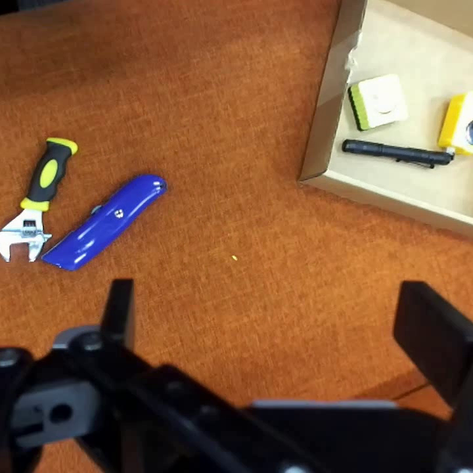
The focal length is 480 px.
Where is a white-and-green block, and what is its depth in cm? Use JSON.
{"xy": [381, 102], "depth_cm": 52.5}
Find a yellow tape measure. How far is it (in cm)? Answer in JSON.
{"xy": [467, 125], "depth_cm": 54.1}
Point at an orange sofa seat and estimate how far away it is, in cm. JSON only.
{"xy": [219, 117], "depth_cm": 50.9}
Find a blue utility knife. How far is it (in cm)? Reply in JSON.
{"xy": [107, 222], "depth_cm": 45.4}
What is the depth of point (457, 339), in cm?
12.8
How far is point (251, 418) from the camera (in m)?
0.083
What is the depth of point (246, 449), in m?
0.074
